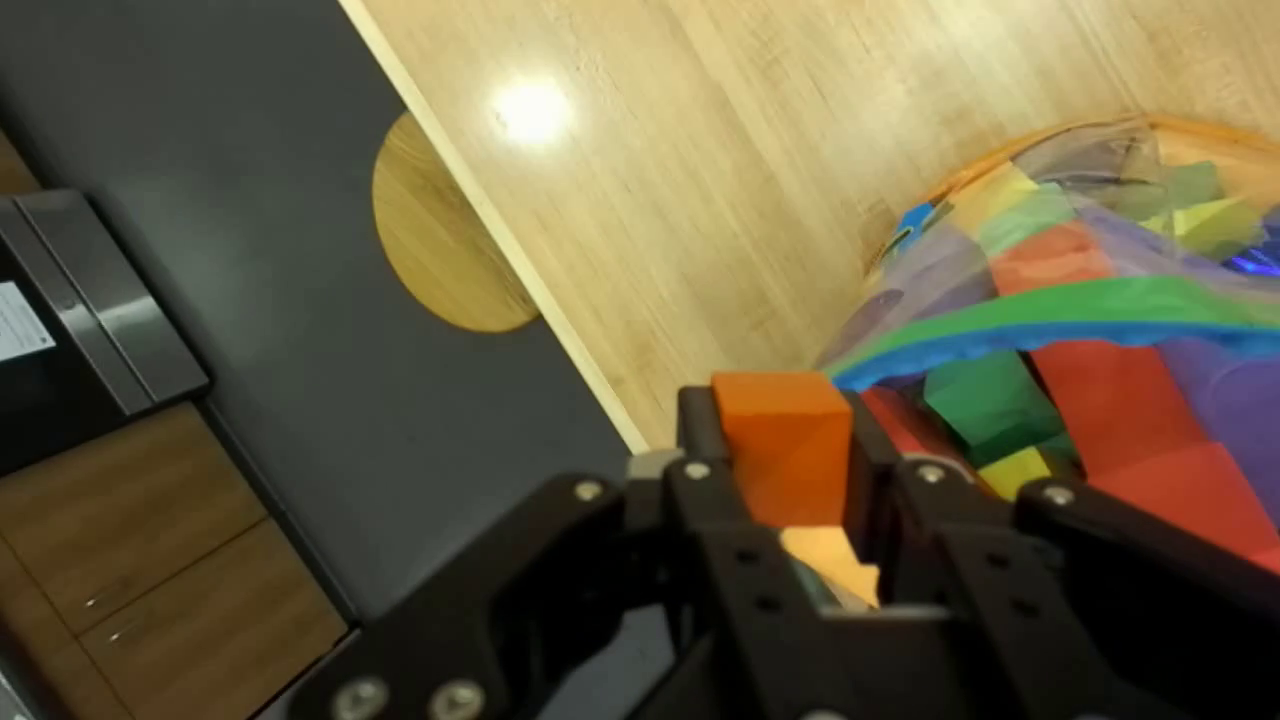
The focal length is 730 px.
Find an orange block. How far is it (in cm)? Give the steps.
Location: (784, 408)
Endpoints: (781, 373), (783, 526)
Size in the image = √((783 − 781)² + (526 − 373)²) = 153 px
Actual size ≈ 3.4 cm
Distance from the camera = focal length × actual size / size in the image = 730 × 3.4 / 153 = 16.2 cm
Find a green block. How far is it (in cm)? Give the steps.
Location: (1042, 211)
Endpoints: (977, 240), (1066, 197)
Size in the image = √((1066 − 977)² + (240 − 197)²) = 99 px
Actual size ≈ 4.0 cm
Distance from the camera = focal length × actual size / size in the image = 730 × 4.0 / 99 = 29.5 cm
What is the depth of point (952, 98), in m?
0.452
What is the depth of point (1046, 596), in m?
0.090
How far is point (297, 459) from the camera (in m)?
2.479
